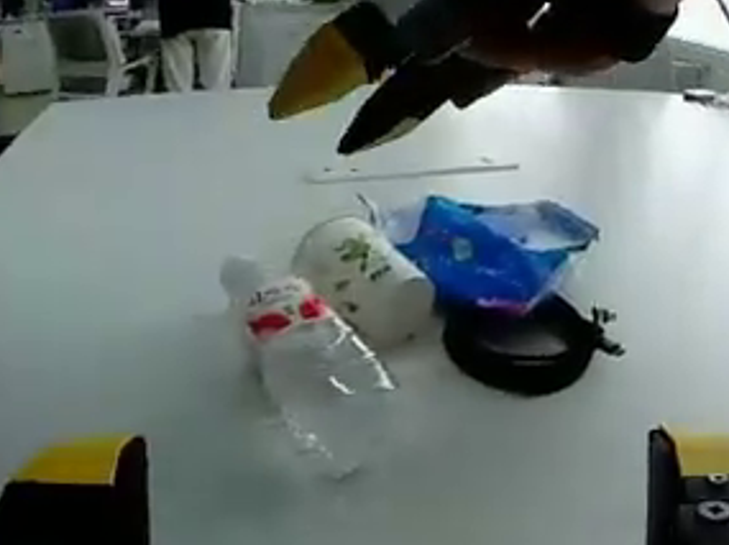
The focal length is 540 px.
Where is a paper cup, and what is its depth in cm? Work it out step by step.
Position in the image: (361, 280)
Endpoints: (313, 229), (423, 332)
Apparent size = √((423 - 313)² + (332 - 229)²) = 151 px
Real size ≈ 10.4 cm
Depth = focal length × real size / apparent size = 540 × 10.4 / 151 = 37.2 cm
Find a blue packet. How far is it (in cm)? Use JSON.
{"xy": [487, 249], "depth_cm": 40.7}
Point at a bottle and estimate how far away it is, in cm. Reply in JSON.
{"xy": [305, 374], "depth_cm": 26.2}
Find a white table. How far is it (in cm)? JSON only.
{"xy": [75, 336], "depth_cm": 32.2}
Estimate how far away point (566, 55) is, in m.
0.25
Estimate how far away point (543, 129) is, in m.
0.97
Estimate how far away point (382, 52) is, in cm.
22.6
